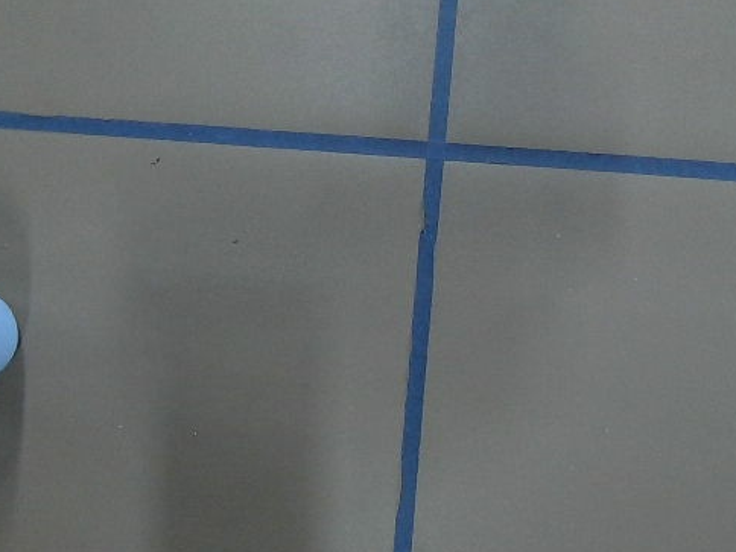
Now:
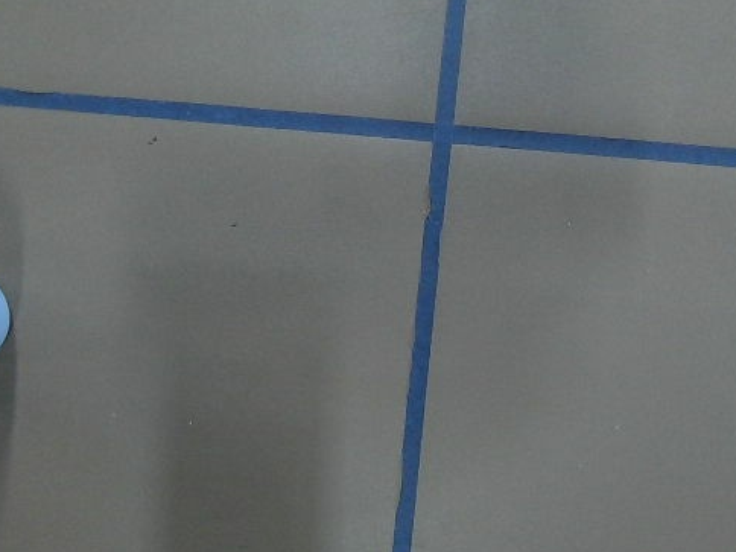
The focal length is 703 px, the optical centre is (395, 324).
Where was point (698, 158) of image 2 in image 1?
[680, 172]
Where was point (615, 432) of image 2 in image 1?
[605, 435]
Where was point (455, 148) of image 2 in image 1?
[447, 164]
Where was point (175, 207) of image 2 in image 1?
[178, 225]
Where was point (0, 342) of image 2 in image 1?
[9, 357]
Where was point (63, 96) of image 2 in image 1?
[68, 119]
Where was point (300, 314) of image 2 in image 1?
[300, 326]
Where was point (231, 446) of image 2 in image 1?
[235, 455]
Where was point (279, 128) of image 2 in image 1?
[277, 147]
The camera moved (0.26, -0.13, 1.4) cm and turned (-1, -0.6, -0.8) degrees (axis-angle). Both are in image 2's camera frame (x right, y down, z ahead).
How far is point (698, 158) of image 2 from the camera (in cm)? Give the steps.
Same point in image 1: (680, 172)
Lens distortion: small
Corrected for the turn = (680, 172) rotated by (1, 0.6, 0.8) degrees = (692, 163)
Parallax in x = 692 - 698 = -6 px, too small to triangulate
Depth ≈ 38.0 cm
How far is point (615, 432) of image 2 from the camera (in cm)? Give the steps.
Same point in image 1: (605, 435)
Lens distortion: small
Corrected for the turn = (605, 435) rotated by (1, 0.6, 0.8) degrees = (611, 426)
Parallax in y = 426 - 432 = -6 px, too small to triangulate
Depth ≈ 38.3 cm
